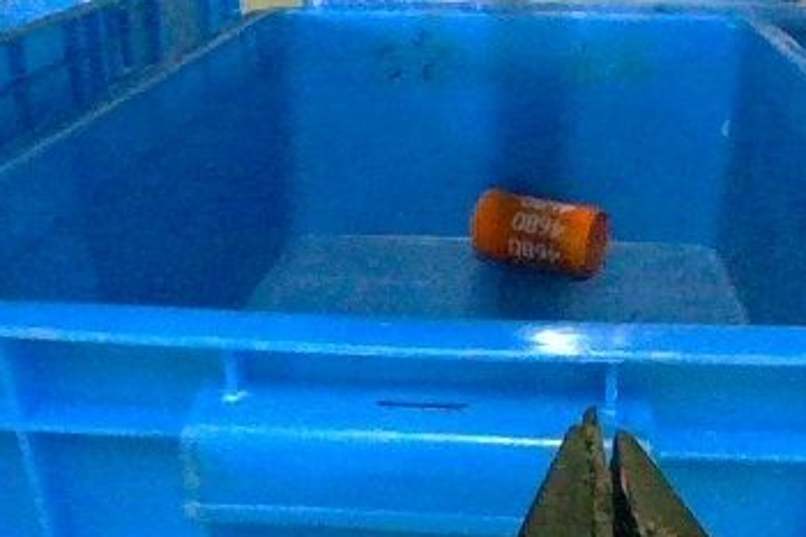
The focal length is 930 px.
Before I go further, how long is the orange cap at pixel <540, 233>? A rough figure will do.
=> Approx. 3in.
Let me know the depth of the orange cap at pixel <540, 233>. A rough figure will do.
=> Approx. 22in.
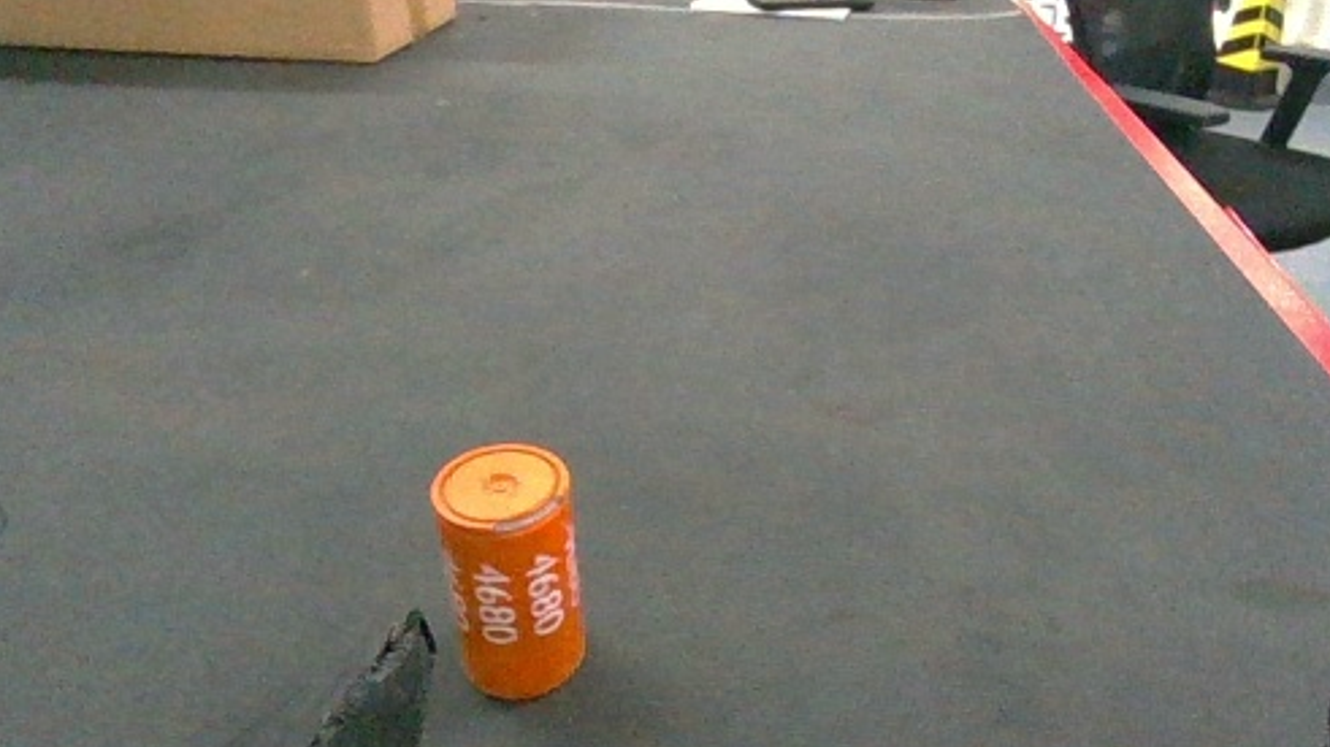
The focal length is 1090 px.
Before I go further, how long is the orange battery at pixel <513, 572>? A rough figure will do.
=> Approx. 4in.
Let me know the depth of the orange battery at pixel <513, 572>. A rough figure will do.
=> Approx. 14in.
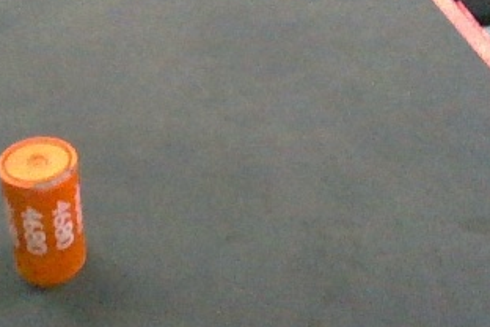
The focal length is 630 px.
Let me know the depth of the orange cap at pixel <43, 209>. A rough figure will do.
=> Approx. 14in.
